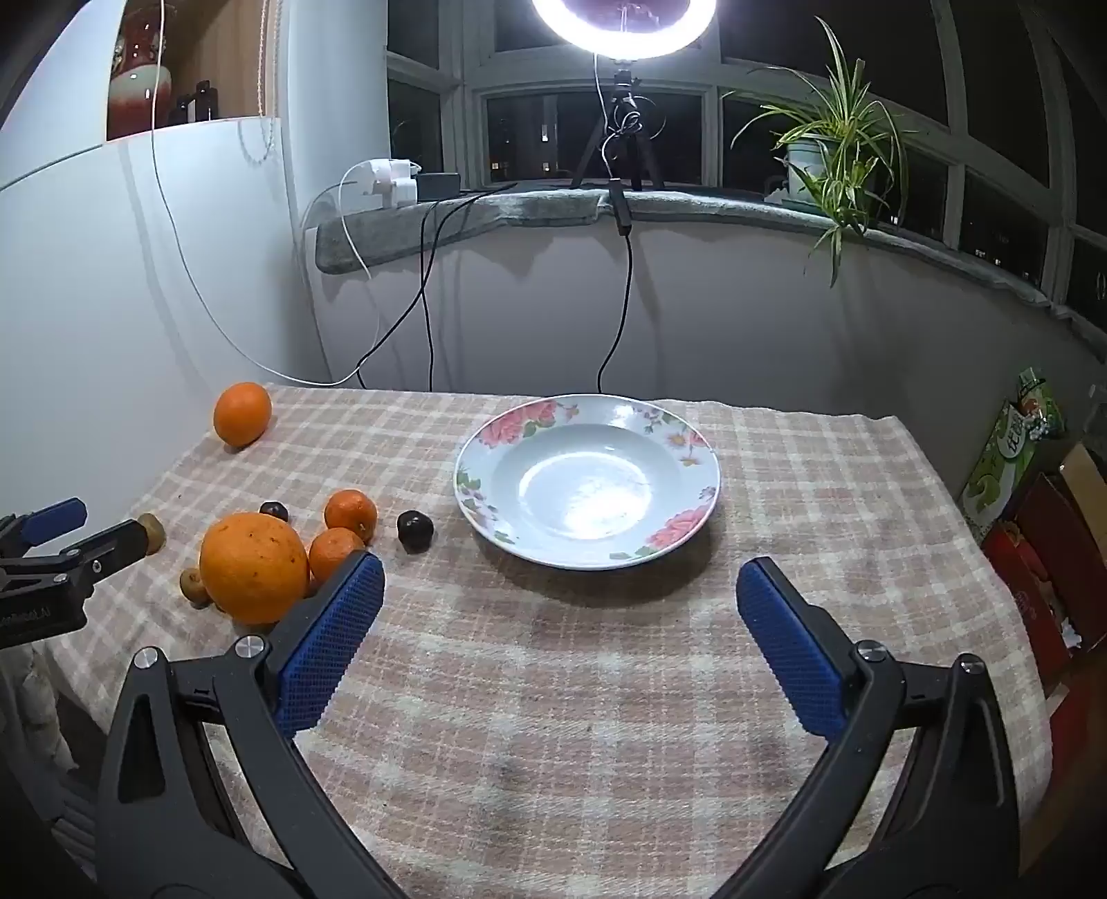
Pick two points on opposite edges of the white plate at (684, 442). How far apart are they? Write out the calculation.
Physical size ≈ 17.1 cm
Opposite edges: (453, 482), (720, 482)
Size in the image = 720 - 453 = 267 px
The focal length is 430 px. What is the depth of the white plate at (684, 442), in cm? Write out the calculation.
Distance from the camera = focal length · physical size / size in the image = 430 · 17.1 / 267 = 27.5 cm
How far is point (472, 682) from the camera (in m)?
0.18
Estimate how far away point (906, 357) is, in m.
0.45
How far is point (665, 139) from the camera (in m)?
0.96
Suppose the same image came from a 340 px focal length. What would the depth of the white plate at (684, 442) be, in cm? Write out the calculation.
Distance from the camera = focal length · physical size / size in the image = 340 · 17.1 / 267 = 21.8 cm
